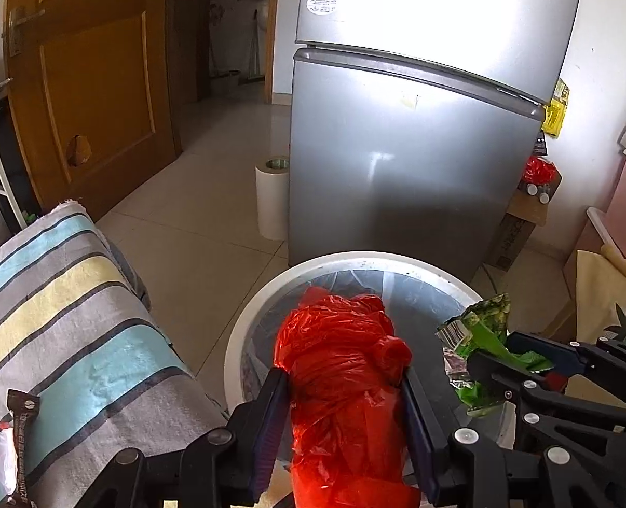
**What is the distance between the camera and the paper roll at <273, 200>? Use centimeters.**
I'd estimate 95.1 centimeters.

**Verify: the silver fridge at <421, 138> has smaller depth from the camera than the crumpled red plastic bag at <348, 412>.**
nope

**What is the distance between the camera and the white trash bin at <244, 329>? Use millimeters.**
It's 240 millimeters away.

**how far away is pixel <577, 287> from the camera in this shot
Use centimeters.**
46.6 centimeters, roughly.

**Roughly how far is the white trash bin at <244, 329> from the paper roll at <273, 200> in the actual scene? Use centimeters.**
Roughly 74.7 centimeters.

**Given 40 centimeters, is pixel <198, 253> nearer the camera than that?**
nope

